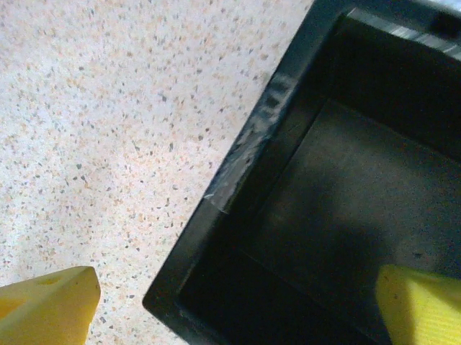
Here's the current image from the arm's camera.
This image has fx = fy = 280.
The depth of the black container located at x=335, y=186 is 151 millimeters.
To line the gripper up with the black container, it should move 54 millimeters right and 0 millimeters up.
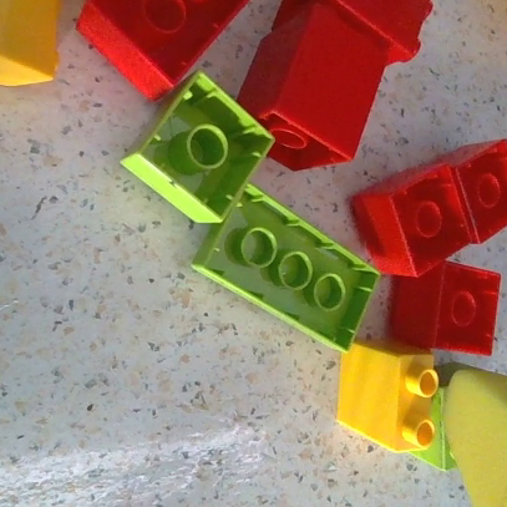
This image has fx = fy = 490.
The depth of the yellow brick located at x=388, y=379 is 163 millimeters.
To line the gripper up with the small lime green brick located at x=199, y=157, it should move 2 millimeters left and 22 millimeters up.
